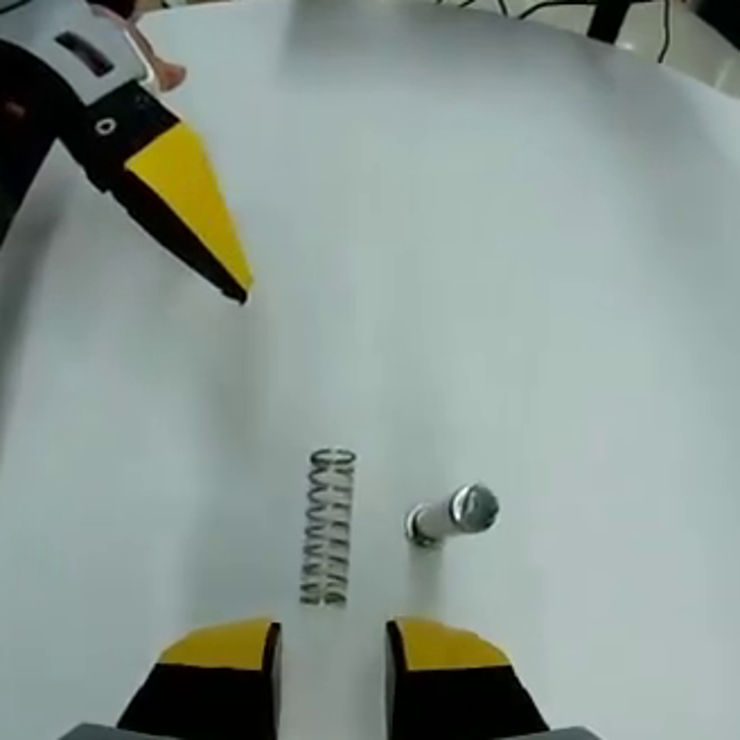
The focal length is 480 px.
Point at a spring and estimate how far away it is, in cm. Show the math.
Position in the image: (330, 524)
Edges: (323, 605), (332, 450)
Size in the image = sqrt((332 - 323)^2 + (605 - 450)^2) = 155 px
True size: about 5.5 cm
Depth = focal length * true size / size in the image = 480 * 5.5 / 155 = 17.0 cm
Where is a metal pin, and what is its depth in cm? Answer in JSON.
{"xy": [450, 515], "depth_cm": 10.8}
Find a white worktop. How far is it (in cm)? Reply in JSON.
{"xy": [592, 224], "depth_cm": 20.5}
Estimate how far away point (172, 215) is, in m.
0.12
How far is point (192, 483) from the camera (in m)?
0.17
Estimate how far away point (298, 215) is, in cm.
20.6
